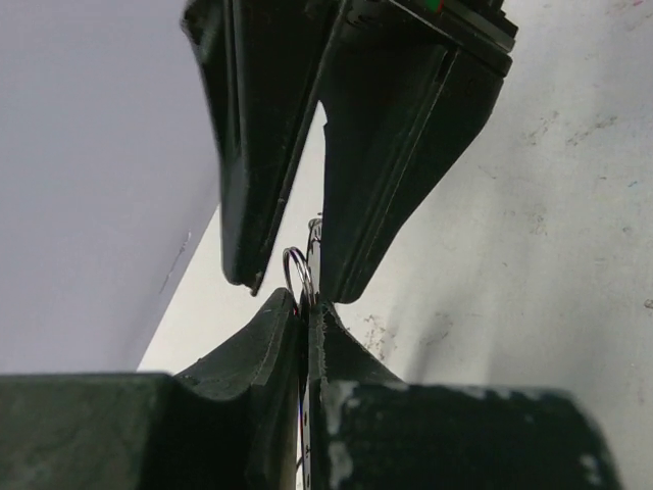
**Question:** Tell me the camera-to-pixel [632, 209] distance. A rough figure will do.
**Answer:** 234 mm

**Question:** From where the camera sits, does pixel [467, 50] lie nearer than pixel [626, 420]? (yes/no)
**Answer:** yes

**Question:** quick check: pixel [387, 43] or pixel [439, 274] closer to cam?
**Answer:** pixel [387, 43]

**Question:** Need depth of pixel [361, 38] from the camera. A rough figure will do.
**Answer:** 135 mm

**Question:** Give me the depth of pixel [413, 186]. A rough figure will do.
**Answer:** 131 mm

